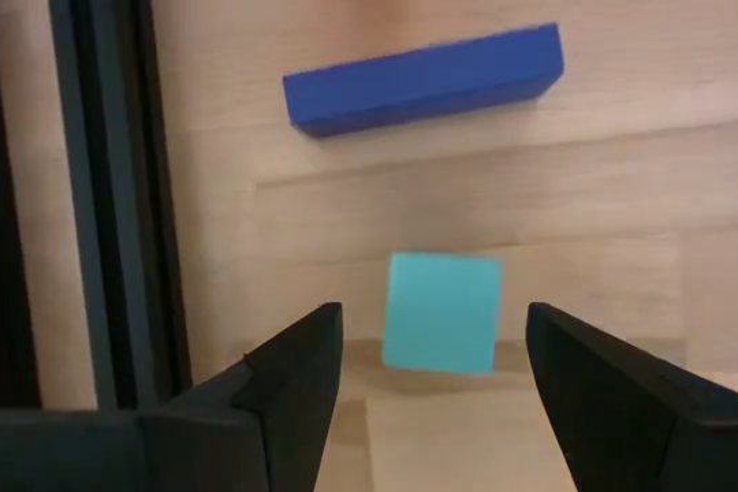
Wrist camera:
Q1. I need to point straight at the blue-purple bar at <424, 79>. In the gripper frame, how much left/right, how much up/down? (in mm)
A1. 1 mm to the left, then 58 mm up.

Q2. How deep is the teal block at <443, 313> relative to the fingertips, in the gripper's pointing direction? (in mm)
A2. About 8 mm.

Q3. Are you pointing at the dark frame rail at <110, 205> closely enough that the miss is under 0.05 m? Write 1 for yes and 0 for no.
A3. 0

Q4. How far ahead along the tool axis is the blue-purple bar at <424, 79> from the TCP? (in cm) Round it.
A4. About 3 cm.

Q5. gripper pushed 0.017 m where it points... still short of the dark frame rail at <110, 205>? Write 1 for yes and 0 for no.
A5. 1

